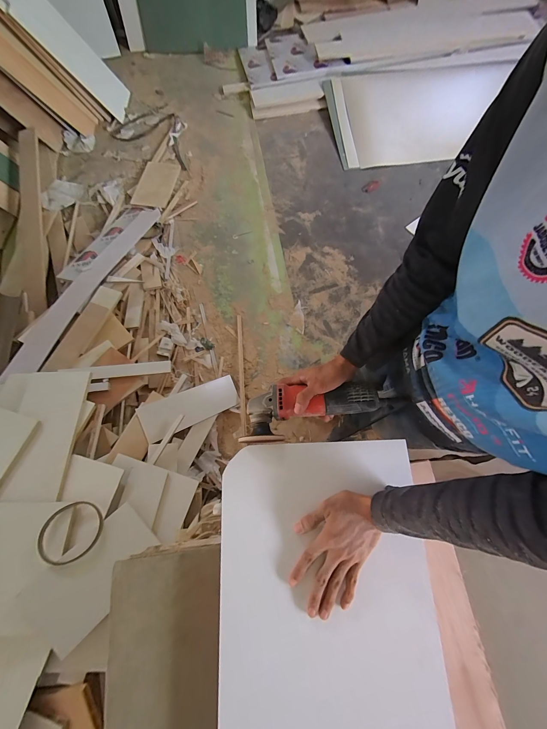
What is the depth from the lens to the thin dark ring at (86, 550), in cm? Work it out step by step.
Opposite edges: (38, 534), (101, 534)
Physical size across the view: about 18.9 cm
Apparent size = 101 - 38 = 63 px
Focal length: about 280 px
Distance = focal length * physical size / apparent size = 280 * 18.9 / 63 = 84.0 cm
